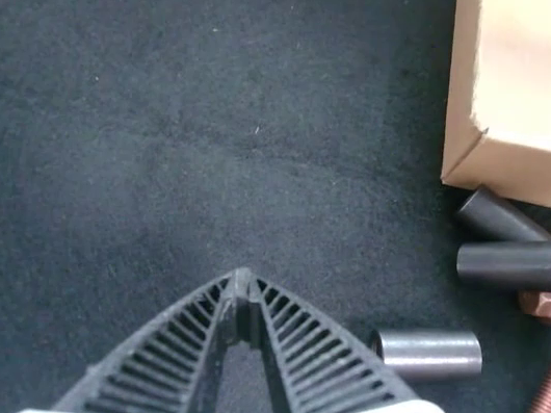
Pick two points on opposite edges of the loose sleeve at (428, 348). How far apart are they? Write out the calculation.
Actual size ~ 1.7 cm
Edge pixels: (428, 330), (428, 378)
Size in the image = 378 - 330 = 48 px
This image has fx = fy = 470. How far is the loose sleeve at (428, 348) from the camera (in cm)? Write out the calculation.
Depth = focal length * actual size / size in the image = 470 * 1.7 / 48 = 16.6 cm
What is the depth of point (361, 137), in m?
0.228
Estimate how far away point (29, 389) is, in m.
0.176
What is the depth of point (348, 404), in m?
0.085
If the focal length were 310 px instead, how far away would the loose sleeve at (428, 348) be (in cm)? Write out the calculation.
Depth = focal length * actual size / size in the image = 310 * 1.7 / 48 = 11.0 cm
